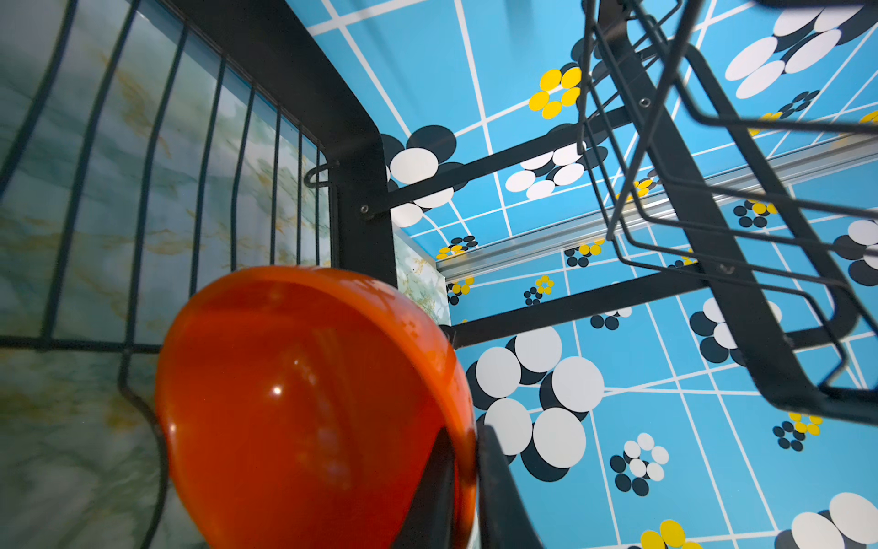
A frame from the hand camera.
With respect to the gripper, is the orange bowl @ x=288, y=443 located on the left or on the right?
Answer: To grasp the orange bowl, the jaws have to slide left.
How far does the hand have to reach forward to get level with the orange bowl? A rough figure will do.
Answer: The along-axis distance from the fingertips to the orange bowl works out to 15mm.
